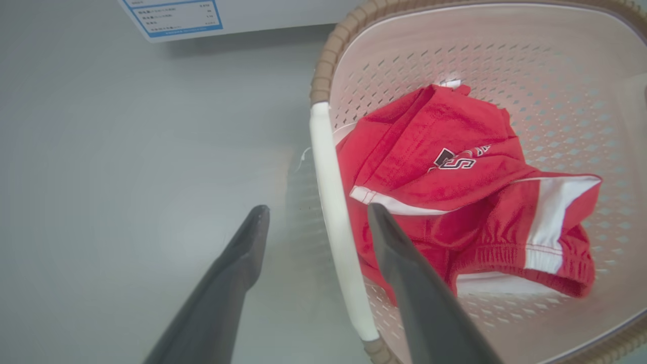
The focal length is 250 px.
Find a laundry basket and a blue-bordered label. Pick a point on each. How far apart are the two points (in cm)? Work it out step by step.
Laundry basket: at (547, 56), depth ≈ 21.4 cm
Blue-bordered label: at (167, 19), depth ≈ 20.8 cm
Gap across the image ≈ 34.2 cm
Depth gap = 21.4 - 20.8 = 0.6 cm
Straight-line distance = √(gap across the image² + depth gap²) = √(34.2² + 0.6²) = 34.2 cm
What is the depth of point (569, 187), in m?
0.18
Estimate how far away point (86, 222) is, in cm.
22.4
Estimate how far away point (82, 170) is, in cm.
22.6
